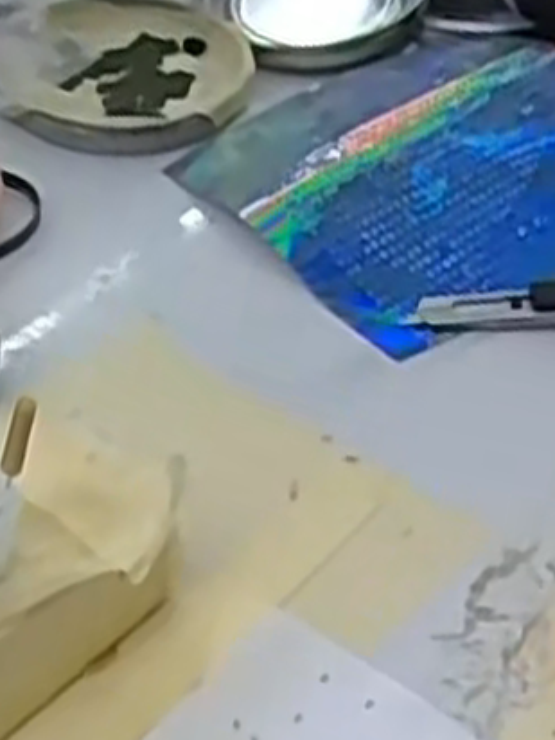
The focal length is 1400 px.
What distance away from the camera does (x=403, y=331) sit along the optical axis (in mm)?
376

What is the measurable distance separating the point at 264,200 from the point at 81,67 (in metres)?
0.099

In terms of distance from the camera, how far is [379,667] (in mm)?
290

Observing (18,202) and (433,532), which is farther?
(18,202)

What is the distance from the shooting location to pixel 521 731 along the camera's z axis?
283 millimetres

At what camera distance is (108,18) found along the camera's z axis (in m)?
0.480

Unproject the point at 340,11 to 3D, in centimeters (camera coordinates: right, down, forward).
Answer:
(2.1, -12.3, 50.5)

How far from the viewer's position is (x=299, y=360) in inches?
14.28

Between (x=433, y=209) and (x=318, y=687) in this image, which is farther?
(x=433, y=209)

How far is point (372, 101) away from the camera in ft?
1.450

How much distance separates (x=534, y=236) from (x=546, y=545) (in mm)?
114

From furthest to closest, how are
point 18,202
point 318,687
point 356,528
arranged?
point 18,202
point 356,528
point 318,687

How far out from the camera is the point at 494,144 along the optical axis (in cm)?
42.2

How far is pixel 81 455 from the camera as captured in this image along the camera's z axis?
0.935ft

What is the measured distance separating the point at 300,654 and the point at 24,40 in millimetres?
246

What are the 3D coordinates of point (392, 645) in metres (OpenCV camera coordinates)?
(0.025, 0.059, 0.296)

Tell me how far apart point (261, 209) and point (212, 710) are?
0.169 meters

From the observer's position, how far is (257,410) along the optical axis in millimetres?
347

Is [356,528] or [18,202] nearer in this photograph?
[356,528]

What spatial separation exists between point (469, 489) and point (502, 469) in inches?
0.40

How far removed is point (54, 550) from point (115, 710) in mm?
37

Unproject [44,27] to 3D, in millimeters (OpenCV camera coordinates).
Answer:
(-76, -109, 462)

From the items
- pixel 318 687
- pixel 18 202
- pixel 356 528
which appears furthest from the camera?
pixel 18 202
